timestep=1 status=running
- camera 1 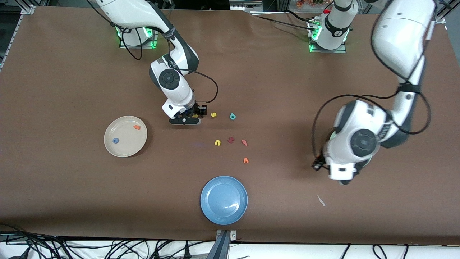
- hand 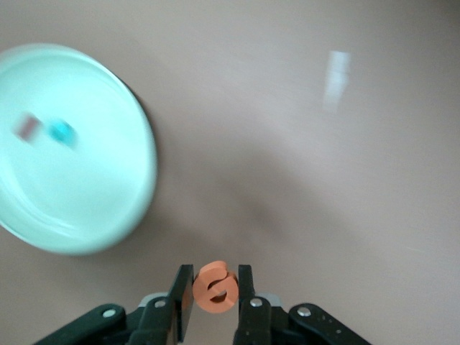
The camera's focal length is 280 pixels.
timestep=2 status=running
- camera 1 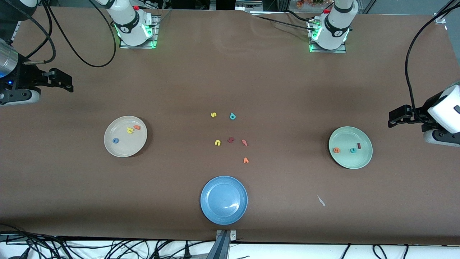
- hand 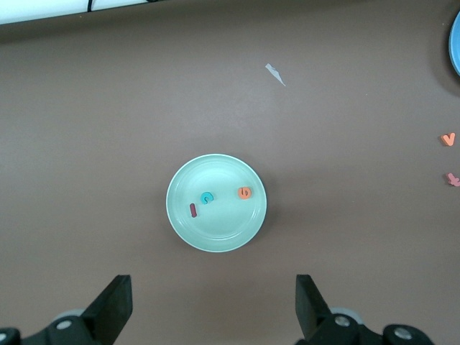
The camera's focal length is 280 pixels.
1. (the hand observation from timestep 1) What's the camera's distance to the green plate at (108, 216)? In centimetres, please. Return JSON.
{"value_cm": 29.2}
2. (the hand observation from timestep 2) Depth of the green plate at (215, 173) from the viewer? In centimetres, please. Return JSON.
{"value_cm": 56.2}
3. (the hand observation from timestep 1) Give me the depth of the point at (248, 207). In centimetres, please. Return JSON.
{"value_cm": 28.4}
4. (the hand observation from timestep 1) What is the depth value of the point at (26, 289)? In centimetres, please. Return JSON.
{"value_cm": 33.0}
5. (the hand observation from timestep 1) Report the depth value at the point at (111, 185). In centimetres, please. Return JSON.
{"value_cm": 29.1}
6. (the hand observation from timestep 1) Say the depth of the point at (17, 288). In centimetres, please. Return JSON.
{"value_cm": 33.1}
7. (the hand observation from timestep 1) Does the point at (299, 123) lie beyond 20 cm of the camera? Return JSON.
{"value": true}
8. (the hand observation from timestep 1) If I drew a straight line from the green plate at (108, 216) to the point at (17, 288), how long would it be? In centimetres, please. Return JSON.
{"value_cm": 16.2}
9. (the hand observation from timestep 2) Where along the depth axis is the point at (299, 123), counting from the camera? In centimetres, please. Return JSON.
{"value_cm": 55.0}
